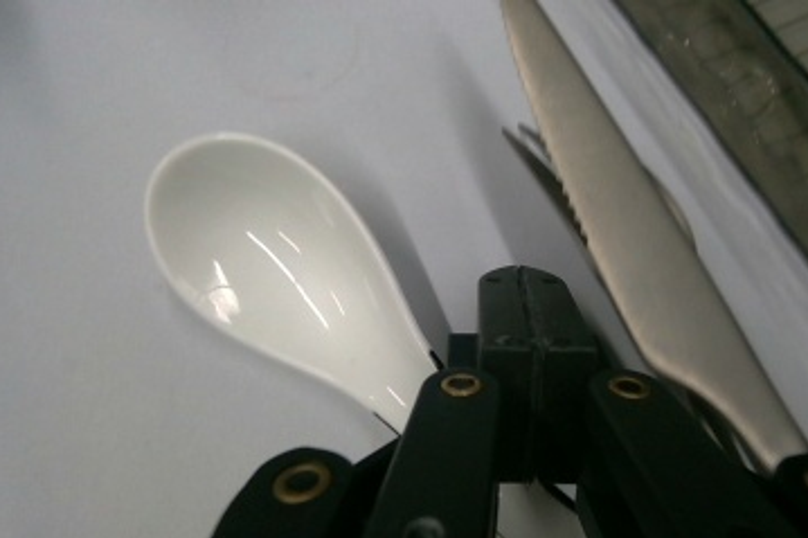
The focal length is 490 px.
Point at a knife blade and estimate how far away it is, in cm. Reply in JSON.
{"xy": [665, 296], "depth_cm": 9.3}
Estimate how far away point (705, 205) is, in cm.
12.2
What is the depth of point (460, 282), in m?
0.116
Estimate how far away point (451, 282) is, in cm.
11.6
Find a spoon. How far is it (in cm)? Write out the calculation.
Location: (271, 259)
Edge pixels: (151, 181), (419, 334)
Span in the image = √((419 - 151)² + (334 - 181)²) = 309 px
Actual span ≈ 7.0 cm
Depth = focal length × actual span / span in the image = 490 × 7.0 / 309 = 11.1 cm
